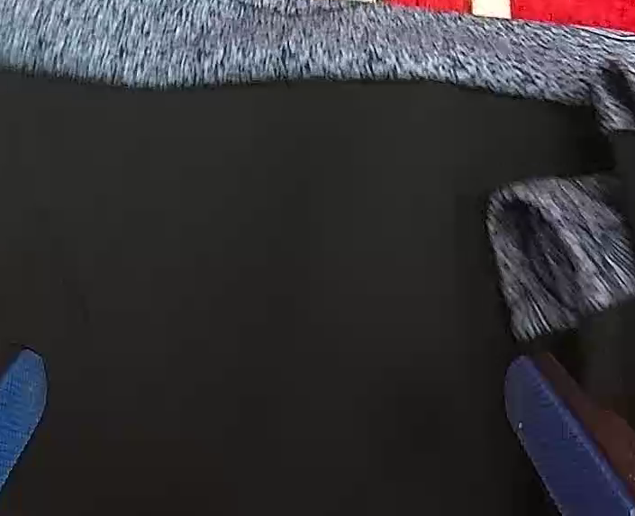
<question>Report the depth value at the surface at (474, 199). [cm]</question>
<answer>17.8</answer>
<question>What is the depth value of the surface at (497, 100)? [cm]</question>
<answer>18.1</answer>
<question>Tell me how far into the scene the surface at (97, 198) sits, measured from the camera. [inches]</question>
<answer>6.6</answer>
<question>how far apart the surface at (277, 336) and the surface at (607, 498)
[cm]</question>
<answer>11.4</answer>
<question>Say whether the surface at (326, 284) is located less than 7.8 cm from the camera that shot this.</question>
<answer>no</answer>
